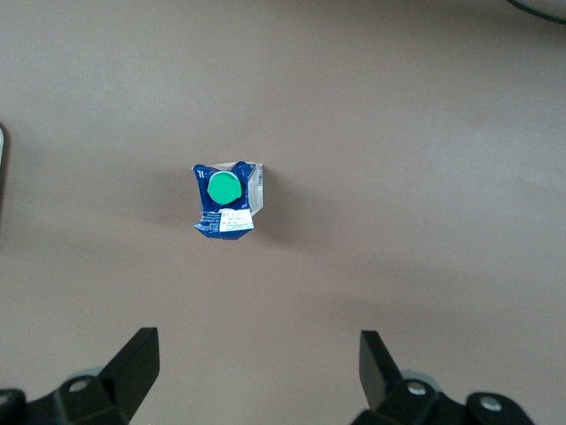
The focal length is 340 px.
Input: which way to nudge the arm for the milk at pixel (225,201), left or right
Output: Left.
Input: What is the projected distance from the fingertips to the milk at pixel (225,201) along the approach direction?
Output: 20.1 centimeters.
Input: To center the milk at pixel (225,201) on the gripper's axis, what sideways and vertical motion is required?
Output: Left: 4.9 centimeters, then up: 5.0 centimeters.
